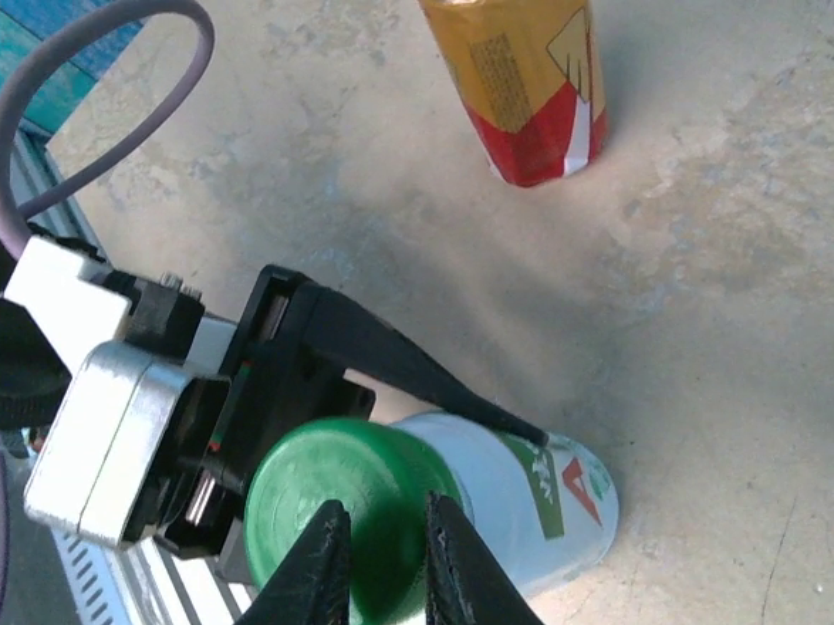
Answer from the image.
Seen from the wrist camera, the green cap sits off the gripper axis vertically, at 0.8 centimeters up.
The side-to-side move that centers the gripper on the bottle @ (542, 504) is 4.1 centimeters right.
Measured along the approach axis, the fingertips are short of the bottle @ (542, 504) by 4.2 centimeters.
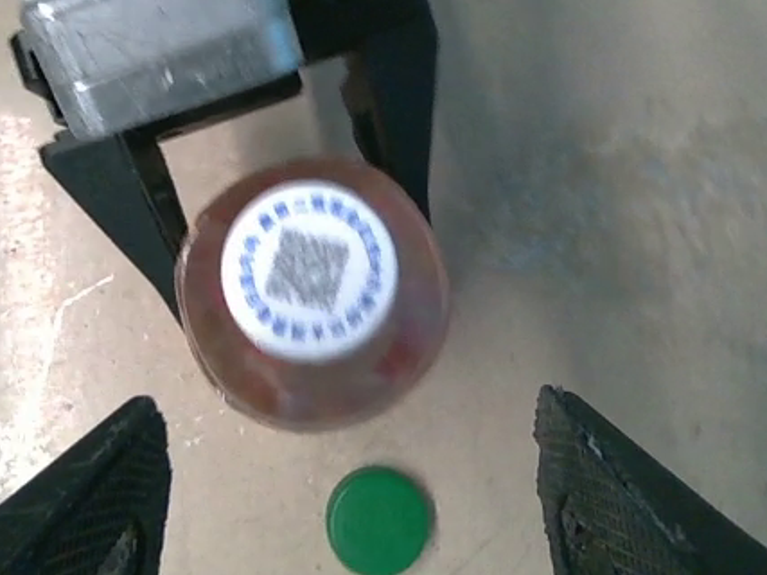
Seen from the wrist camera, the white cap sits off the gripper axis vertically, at 0.8 centimeters up.
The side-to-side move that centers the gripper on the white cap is 0.8 centimeters left.
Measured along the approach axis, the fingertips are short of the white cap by 3.0 centimeters.
